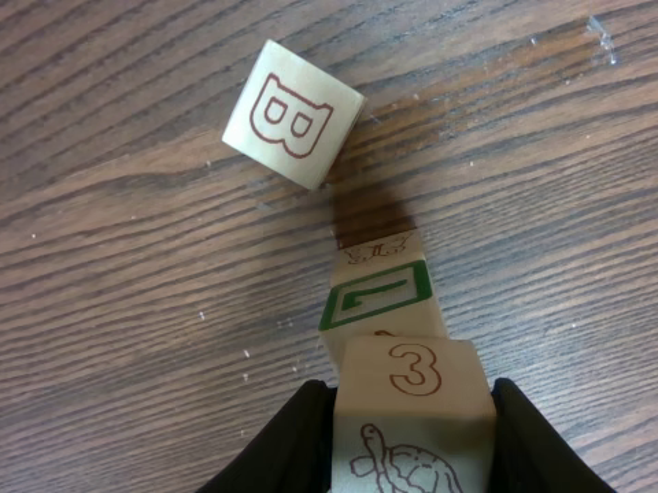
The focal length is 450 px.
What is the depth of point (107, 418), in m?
0.18
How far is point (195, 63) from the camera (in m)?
0.14
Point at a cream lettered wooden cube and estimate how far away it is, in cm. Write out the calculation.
Pixel: (299, 107)
Edges: (243, 89), (341, 143)
Apparent size = sqrt((341 - 243)^2 + (143 - 89)^2) = 112 px
Real size: about 2.9 cm
Depth = focal length * real size / apparent size = 450 * 2.9 / 112 = 11.7 cm
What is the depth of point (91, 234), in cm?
16.0
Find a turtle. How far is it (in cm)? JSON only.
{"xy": [411, 471], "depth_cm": 8.1}
